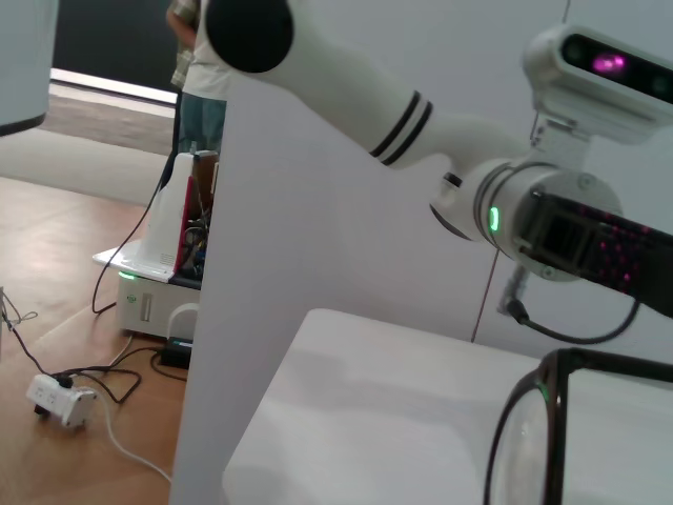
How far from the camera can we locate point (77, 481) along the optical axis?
4.634 ft

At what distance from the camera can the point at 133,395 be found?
176.9cm

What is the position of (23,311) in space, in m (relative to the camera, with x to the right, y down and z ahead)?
(-1.032, 0.184, 2.075)

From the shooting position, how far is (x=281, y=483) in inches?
17.68

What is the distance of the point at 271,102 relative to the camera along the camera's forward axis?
2.592 feet

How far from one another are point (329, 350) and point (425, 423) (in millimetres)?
140

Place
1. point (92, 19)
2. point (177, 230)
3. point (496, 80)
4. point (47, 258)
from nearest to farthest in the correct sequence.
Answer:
point (496, 80)
point (177, 230)
point (47, 258)
point (92, 19)

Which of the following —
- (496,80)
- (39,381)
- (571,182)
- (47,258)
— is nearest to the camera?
(571,182)

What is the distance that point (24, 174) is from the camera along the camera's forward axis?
3.42 m

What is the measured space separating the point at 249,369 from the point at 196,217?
1.24 metres

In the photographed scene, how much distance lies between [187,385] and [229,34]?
63.3cm

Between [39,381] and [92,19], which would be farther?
[92,19]

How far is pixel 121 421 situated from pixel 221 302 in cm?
94.6

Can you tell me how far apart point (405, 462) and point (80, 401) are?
4.211 feet

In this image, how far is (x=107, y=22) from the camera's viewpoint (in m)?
4.90

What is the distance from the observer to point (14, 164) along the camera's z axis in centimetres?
355.0

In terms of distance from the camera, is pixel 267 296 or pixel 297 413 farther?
pixel 267 296

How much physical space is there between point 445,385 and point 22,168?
3.47m

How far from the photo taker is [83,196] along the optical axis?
3343mm

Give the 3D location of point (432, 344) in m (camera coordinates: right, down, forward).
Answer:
(0.103, 0.104, 0.739)

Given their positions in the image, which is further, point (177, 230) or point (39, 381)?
point (177, 230)

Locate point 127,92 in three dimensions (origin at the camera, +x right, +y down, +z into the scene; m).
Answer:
(-1.689, -1.275, 5.024)

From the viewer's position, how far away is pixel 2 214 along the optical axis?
285.2cm
